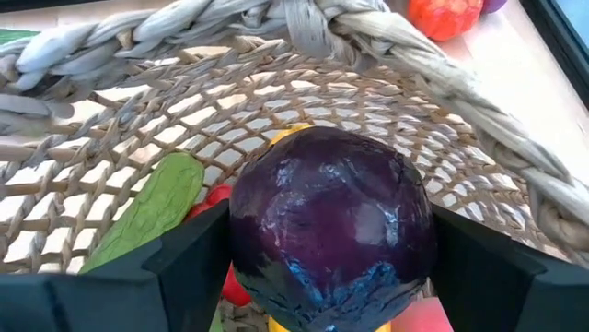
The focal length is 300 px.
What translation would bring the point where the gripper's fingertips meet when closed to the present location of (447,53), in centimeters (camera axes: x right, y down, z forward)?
(16.7, -14.5, 22.3)

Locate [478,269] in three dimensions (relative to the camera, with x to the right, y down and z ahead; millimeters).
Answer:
(46, 26, 72)

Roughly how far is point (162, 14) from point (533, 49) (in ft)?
1.36

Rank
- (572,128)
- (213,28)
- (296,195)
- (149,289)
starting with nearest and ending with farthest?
(149,289) < (296,195) < (213,28) < (572,128)

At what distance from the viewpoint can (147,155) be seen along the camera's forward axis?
7.13 inches

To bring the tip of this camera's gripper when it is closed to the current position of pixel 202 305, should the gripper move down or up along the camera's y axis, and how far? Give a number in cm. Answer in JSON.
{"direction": "down", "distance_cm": 1.9}

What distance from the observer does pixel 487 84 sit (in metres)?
0.32

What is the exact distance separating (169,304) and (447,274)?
0.242 ft

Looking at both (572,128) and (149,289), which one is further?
(572,128)

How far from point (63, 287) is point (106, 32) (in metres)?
0.08

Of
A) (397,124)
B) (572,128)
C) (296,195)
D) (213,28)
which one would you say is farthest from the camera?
(572,128)

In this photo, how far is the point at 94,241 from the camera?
167 mm

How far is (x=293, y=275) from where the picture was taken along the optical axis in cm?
7.3

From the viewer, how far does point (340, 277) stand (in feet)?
0.23

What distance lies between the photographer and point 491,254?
67 millimetres

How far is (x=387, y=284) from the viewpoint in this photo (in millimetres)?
74

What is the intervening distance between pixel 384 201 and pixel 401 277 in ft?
0.07

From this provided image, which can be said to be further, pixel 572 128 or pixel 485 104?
pixel 572 128

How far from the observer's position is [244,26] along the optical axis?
9.8cm

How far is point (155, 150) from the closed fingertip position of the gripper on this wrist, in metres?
0.12

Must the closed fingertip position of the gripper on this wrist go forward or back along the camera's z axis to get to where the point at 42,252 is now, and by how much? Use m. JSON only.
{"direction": "forward", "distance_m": 0.043}

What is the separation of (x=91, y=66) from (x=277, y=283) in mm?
90

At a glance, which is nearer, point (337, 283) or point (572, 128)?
point (337, 283)

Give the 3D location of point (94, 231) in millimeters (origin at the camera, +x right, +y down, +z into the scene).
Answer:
(-115, 39, 170)

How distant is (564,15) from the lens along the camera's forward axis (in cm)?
34.6

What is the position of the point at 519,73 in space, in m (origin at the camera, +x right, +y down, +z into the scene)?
(0.255, -0.103, 0.326)
